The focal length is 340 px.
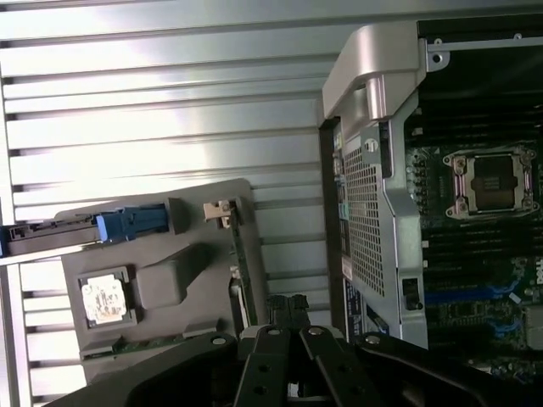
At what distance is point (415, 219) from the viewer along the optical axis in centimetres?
20.4

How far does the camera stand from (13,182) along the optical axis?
0.369m

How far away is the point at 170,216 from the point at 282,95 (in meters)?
0.179

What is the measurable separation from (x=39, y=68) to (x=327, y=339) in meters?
0.428

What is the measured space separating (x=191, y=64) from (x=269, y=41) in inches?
3.54

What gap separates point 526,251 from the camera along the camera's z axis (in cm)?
35.5

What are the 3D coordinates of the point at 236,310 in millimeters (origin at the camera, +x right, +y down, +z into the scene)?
(-30, 91, 295)

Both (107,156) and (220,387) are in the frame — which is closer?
(220,387)

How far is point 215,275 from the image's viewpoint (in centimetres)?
36.5

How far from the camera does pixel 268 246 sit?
0.373 meters

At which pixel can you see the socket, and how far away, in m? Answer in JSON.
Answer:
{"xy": [494, 179], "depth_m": 0.352}

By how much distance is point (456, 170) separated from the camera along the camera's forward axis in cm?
35.1

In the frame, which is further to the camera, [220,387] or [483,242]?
[483,242]

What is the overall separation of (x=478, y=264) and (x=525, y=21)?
0.241 metres

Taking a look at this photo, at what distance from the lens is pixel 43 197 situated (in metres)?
0.370

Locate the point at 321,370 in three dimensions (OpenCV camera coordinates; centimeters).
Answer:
(1.3, 4.2, 8.5)

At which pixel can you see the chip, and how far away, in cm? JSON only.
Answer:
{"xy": [103, 299], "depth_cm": 35.1}

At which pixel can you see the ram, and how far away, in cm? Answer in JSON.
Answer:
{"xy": [148, 344], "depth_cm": 36.0}

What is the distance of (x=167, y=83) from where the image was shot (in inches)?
14.52

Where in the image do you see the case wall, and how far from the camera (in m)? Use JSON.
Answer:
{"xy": [373, 169], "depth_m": 0.234}

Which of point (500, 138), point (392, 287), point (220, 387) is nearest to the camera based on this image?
point (220, 387)
